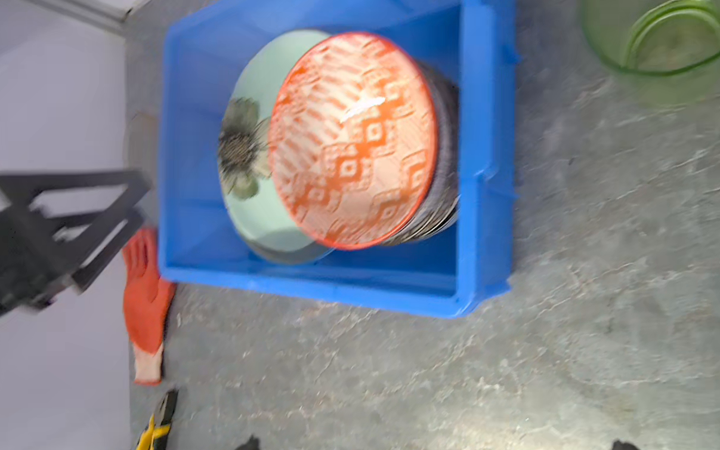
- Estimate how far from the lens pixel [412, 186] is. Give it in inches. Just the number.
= 10.5
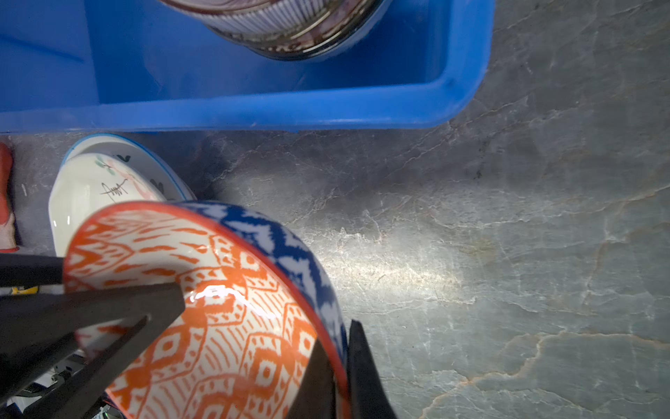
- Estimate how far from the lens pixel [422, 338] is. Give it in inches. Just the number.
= 7.7
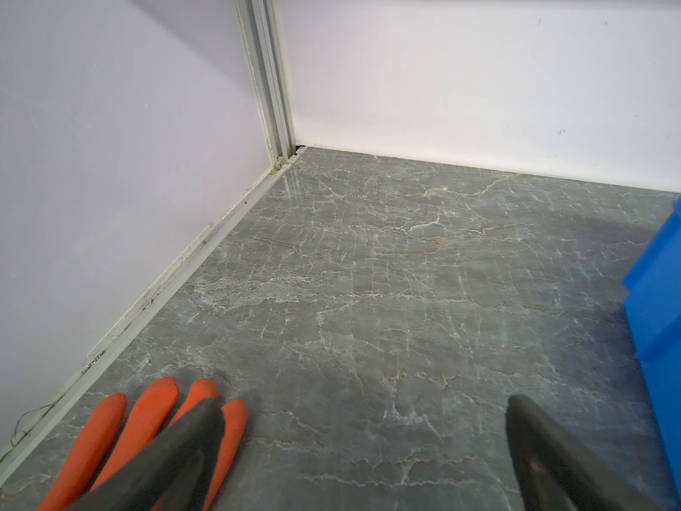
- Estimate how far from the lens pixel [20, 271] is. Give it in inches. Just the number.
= 8.9
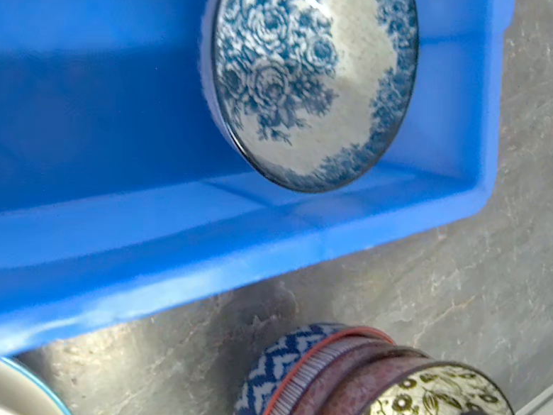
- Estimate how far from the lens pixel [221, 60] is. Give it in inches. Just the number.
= 8.9
